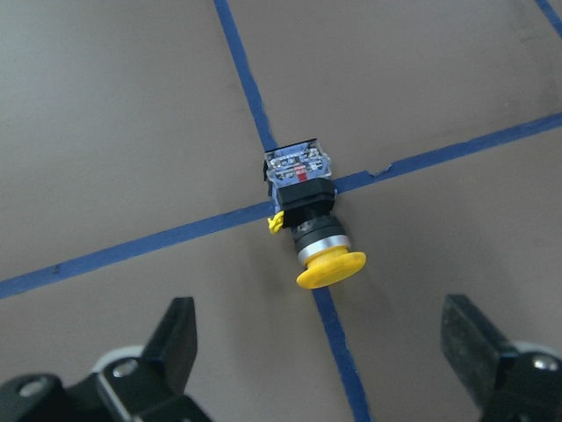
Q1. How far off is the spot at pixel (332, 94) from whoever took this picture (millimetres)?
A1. Approx. 280 millimetres

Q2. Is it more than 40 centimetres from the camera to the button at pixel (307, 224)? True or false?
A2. False

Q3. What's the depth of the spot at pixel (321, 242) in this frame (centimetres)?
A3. Approx. 21.0 centimetres

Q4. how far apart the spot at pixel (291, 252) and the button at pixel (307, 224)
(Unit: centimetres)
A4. Approx. 3.2 centimetres

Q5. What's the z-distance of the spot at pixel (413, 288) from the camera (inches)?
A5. Approx. 9.3 inches

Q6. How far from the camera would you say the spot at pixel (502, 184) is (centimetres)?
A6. Approx. 26.2 centimetres

